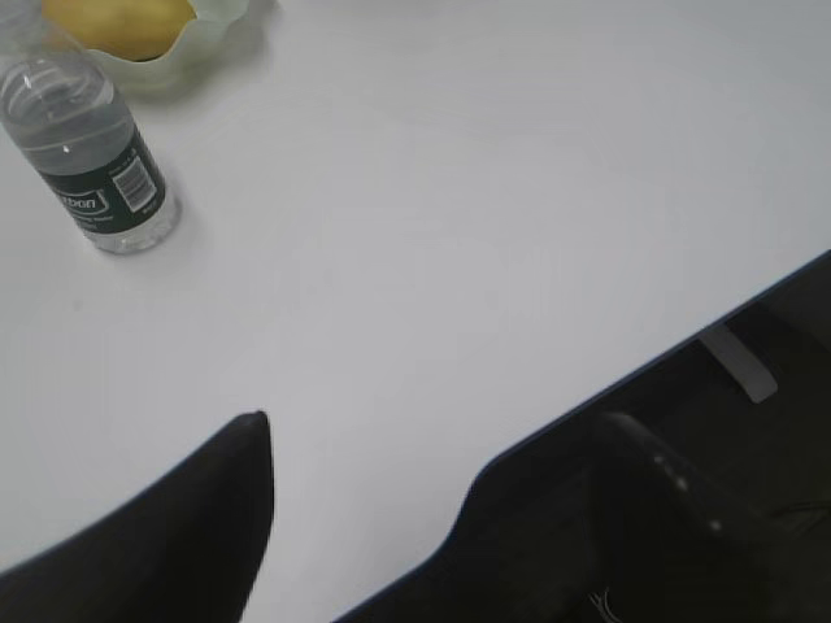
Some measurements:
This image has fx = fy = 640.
1. What's the along-axis gap between the gripper tips and the bottle at x=65, y=113?
About 22.8 centimetres.
2. How should the TCP move vertically in its camera image, up or down, to point straight at the bottle at x=65, y=113?
Should be up.
3. Which side of the fingers is the bottle at x=65, y=113 on, and how far over?
Estimate: 17.7 centimetres left.
